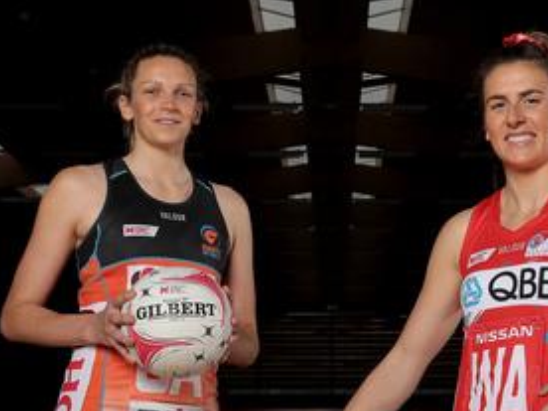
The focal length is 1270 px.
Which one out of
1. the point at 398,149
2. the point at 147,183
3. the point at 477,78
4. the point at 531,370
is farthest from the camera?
the point at 398,149

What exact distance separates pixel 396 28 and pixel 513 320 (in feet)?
43.6

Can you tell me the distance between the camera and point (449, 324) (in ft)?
8.53

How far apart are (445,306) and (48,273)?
0.92 meters

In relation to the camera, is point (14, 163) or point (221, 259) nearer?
point (221, 259)

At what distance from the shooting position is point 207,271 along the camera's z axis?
287 centimetres

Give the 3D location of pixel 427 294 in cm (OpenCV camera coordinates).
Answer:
(31, 18, 255)

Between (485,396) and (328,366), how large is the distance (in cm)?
2964

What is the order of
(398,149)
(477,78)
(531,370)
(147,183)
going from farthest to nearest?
(398,149), (147,183), (477,78), (531,370)

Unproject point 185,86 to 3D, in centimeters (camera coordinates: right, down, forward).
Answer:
(-20, -27, 294)

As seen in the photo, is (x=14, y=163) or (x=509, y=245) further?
(x=14, y=163)

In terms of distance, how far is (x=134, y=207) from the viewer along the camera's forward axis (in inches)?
113

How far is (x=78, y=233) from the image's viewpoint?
289 cm

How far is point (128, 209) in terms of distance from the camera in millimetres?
2854

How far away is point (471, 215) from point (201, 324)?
0.60 m

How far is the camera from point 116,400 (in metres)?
2.74

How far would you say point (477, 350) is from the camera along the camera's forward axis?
218cm

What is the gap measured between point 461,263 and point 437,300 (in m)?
0.17

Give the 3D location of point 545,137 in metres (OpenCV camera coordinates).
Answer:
(0.49, -0.12, 2.29)

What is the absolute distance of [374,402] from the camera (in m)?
2.50

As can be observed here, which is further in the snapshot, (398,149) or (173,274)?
(398,149)

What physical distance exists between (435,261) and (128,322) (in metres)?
0.64

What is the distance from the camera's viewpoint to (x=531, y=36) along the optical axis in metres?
2.44
